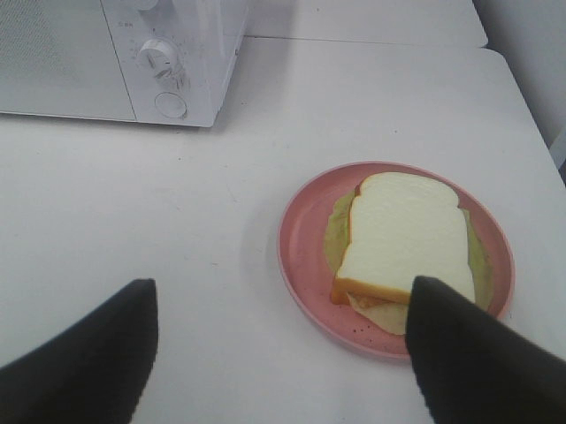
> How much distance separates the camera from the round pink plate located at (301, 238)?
42.9cm
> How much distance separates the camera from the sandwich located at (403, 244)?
37.2cm
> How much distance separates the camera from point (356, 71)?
64.2cm
